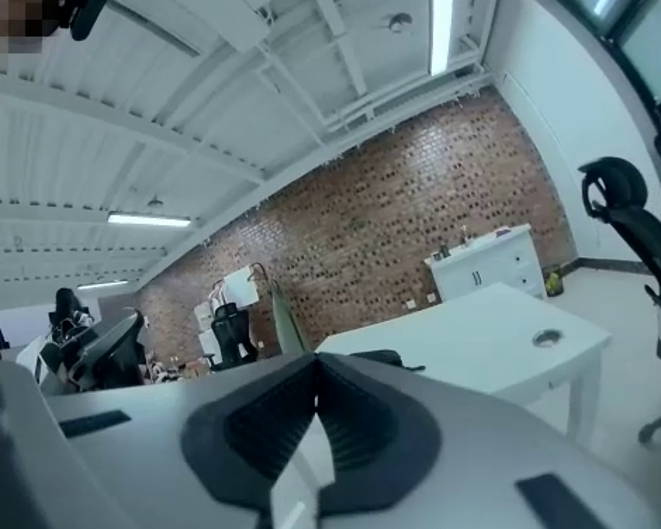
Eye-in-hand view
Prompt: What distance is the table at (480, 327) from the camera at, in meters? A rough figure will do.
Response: 0.50 m.

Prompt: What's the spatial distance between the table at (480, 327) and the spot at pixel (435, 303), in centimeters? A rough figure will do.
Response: 191 cm.

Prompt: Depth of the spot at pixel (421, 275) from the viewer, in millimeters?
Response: 2269 mm.

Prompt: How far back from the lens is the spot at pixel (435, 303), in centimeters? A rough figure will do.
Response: 223 cm.

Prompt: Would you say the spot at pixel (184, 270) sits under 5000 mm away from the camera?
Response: Yes.

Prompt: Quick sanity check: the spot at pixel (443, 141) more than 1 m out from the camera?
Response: Yes.

